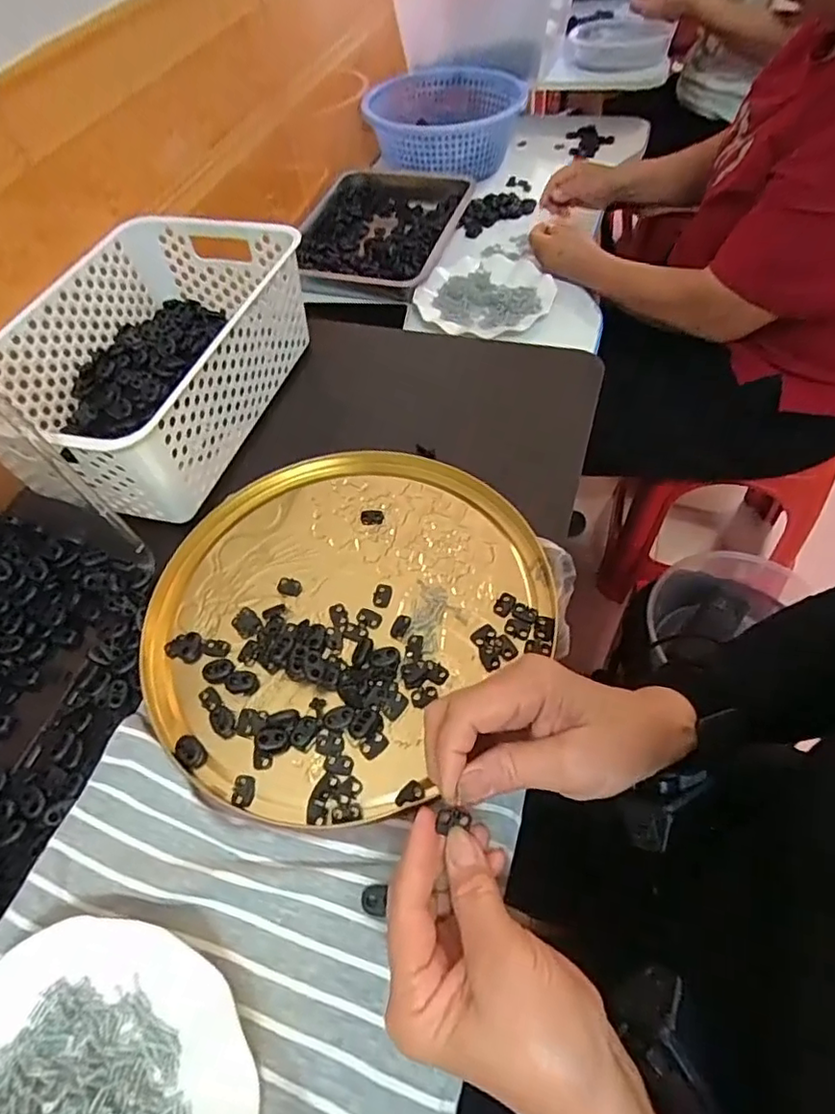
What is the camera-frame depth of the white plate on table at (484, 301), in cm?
83.2
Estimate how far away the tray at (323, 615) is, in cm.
44.4
